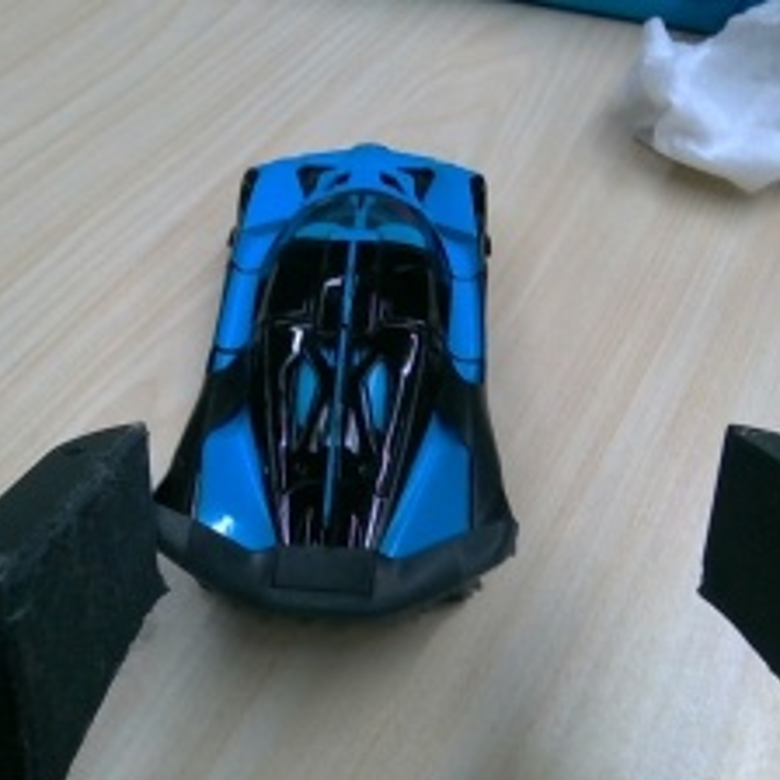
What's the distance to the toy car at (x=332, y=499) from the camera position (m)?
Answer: 0.144 m, roughly.
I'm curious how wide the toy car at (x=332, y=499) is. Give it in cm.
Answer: Approximately 6.1 cm.
